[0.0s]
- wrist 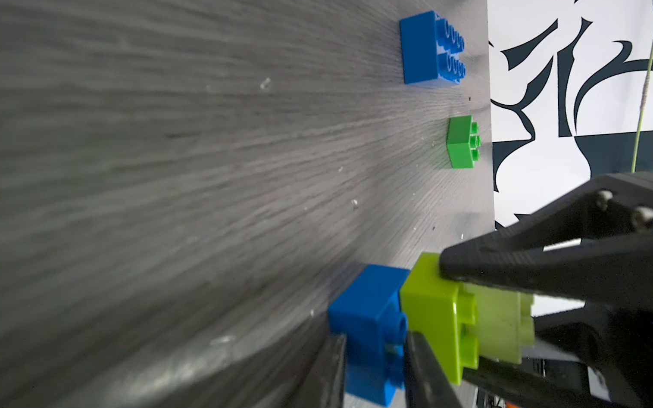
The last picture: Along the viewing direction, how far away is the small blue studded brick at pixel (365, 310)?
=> Looks like 0.083 meters.
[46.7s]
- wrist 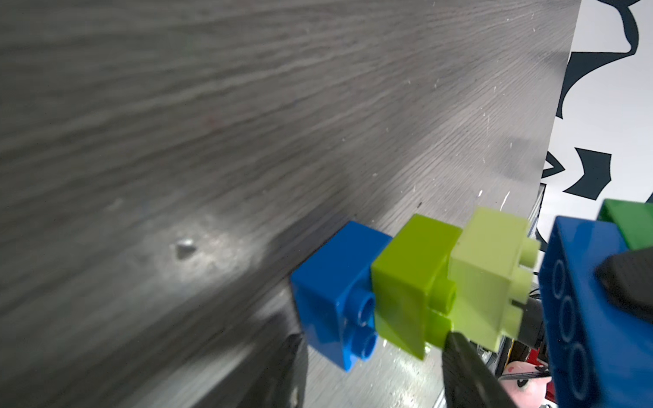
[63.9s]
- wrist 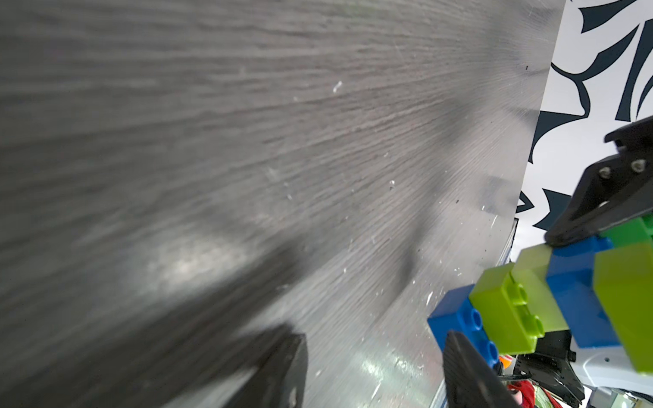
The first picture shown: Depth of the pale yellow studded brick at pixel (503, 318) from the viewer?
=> About 0.090 meters.
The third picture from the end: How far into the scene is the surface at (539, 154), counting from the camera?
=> 0.568 meters or so.
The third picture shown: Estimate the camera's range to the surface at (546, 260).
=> Roughly 0.124 meters from the viewpoint.
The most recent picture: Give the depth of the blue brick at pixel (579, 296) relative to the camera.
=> That's 0.107 meters.
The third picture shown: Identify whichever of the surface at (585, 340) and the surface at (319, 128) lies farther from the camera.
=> Looks like the surface at (585, 340).
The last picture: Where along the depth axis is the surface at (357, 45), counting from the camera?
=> Estimated at 0.077 meters.
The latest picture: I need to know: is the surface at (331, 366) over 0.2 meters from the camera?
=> No.
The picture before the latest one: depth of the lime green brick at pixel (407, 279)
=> Somewhere near 0.076 meters.
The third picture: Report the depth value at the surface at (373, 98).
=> That's 0.088 meters.
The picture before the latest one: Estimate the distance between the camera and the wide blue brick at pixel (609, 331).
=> I'd say 0.060 meters.
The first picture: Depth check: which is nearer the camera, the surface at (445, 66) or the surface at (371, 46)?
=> The surface at (371, 46), it seems.
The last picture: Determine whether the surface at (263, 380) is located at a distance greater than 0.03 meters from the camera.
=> Yes.
